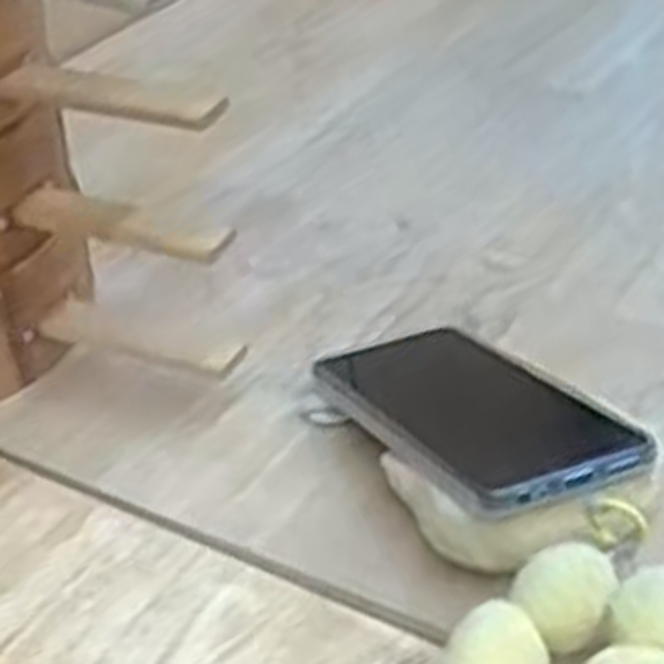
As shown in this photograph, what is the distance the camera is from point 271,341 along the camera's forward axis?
720 mm

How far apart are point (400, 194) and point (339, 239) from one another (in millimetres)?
56

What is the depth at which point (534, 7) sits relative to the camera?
1.05 m

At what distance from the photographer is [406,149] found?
86.7 cm

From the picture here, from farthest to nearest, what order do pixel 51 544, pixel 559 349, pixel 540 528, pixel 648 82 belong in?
1. pixel 648 82
2. pixel 559 349
3. pixel 51 544
4. pixel 540 528

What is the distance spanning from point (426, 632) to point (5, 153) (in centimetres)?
28.2

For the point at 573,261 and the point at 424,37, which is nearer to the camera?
the point at 573,261

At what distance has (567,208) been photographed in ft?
2.62

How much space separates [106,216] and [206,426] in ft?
0.35

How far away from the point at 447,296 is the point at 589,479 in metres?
0.21

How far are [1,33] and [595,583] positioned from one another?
333mm

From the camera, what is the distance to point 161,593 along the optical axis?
1.854 feet

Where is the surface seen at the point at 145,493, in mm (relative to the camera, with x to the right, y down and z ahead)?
(-81, 70, 623)

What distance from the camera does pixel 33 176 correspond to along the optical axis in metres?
0.66

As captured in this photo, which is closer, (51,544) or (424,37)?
(51,544)

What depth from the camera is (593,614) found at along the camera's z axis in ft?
1.65

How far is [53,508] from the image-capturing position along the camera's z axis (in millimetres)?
614

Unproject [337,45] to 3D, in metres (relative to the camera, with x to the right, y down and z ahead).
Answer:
(0.003, -0.195, 0.997)

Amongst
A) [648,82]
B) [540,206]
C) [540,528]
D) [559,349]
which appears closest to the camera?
[540,528]

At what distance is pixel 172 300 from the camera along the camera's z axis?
755 mm

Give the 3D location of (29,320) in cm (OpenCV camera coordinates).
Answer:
(-14.1, -0.5, 67.2)

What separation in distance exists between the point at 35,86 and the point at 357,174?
0.867 feet

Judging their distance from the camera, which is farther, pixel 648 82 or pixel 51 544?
pixel 648 82
